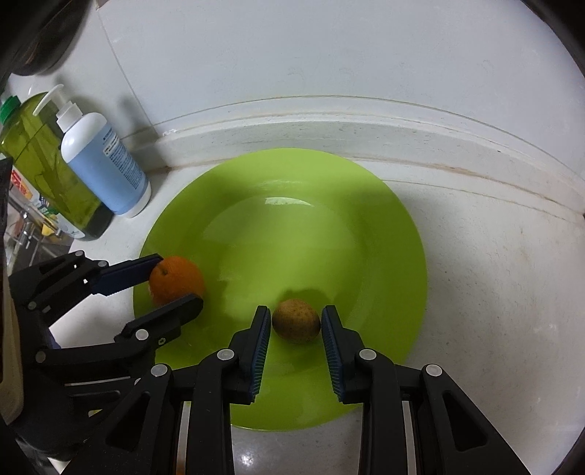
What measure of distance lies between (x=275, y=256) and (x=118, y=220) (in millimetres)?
223

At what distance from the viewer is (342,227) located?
6.54 inches

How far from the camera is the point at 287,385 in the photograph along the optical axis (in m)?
0.116

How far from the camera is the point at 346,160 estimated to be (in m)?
0.177

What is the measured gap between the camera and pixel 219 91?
16.7 cm

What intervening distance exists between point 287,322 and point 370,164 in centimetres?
17.1

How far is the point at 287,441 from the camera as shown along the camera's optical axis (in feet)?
0.351

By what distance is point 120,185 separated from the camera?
17.4 cm

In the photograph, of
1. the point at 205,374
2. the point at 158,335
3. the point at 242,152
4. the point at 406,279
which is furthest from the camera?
the point at 242,152

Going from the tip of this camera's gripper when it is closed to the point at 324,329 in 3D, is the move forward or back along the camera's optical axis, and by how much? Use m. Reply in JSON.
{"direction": "back", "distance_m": 0.023}

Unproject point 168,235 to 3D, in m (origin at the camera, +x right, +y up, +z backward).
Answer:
(-0.110, 0.013, -0.172)

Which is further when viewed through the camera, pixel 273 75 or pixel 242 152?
pixel 242 152

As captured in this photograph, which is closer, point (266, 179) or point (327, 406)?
point (327, 406)

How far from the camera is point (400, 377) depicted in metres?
0.066

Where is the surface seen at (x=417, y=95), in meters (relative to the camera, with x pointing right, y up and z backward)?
(0.109, 0.139, -0.144)

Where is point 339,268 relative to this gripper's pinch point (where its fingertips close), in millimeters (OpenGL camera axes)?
(29, 25, -23)

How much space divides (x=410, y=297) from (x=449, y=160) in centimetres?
16.3

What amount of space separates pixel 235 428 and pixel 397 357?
11.5 centimetres

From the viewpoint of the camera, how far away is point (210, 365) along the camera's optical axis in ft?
0.226

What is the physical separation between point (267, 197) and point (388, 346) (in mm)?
147

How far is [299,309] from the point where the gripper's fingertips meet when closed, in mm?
10

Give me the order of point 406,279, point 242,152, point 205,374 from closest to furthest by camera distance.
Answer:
point 205,374, point 406,279, point 242,152

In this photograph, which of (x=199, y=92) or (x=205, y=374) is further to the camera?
(x=199, y=92)

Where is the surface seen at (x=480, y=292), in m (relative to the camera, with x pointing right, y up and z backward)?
(0.148, -0.033, -0.133)

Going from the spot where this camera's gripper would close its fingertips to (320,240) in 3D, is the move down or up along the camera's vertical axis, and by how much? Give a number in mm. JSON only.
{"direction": "up", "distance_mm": 44}

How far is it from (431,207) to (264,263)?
0.153 meters

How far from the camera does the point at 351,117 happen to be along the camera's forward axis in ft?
0.568
